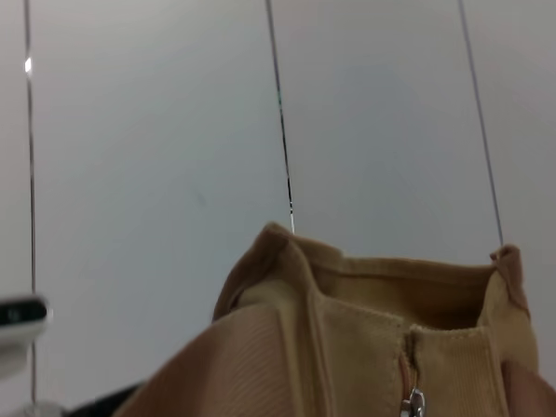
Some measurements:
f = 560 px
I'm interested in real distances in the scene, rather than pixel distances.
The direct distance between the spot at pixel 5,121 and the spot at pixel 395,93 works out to 512 millimeters.
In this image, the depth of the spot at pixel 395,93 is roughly 740 millimeters.
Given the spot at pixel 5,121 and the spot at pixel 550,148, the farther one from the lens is the spot at pixel 5,121.
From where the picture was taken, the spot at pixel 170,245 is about 836 millimeters away.
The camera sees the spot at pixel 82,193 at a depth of 784 millimeters.
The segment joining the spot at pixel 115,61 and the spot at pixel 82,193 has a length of 206 millimeters.
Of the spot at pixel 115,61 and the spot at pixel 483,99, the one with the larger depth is the spot at pixel 115,61.
